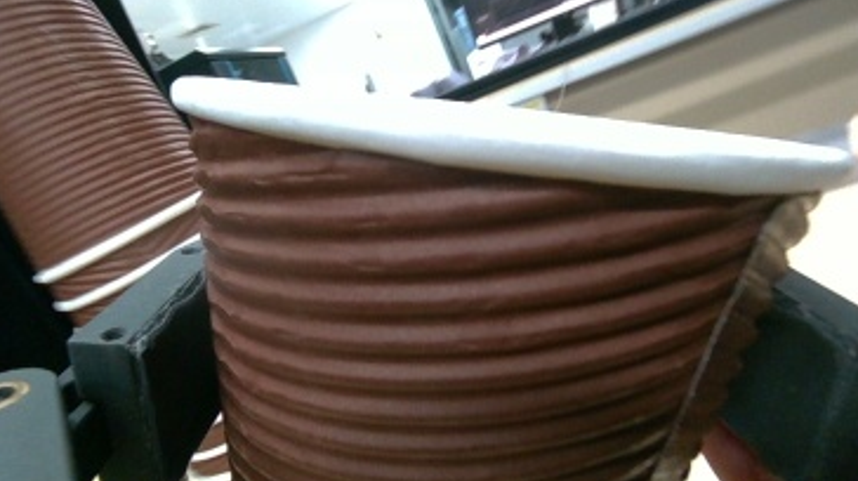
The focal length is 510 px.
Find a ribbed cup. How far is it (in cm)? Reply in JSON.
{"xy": [484, 324], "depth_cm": 5.4}
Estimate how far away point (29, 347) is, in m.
1.092
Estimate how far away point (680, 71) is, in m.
1.349
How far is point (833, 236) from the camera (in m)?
0.355
